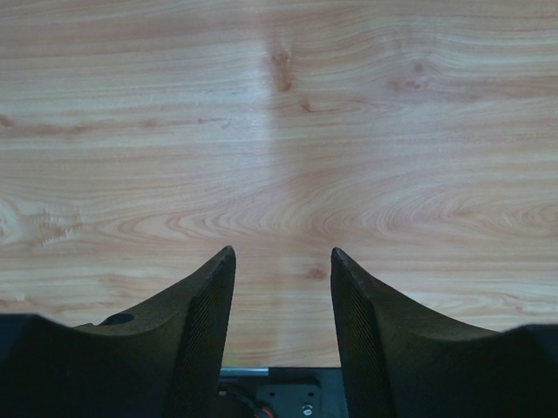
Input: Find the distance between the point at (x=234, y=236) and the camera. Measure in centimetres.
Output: 28 centimetres from the camera.
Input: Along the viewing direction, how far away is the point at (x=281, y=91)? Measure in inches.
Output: Its depth is about 9 inches.
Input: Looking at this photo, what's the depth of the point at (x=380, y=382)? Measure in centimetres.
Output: Around 7 centimetres.
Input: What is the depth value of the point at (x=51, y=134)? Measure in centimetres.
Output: The camera is 25 centimetres from the point at (x=51, y=134).
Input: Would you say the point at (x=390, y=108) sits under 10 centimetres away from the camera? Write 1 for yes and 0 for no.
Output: 0
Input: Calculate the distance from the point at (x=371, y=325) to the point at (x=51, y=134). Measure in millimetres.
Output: 276 millimetres or so.
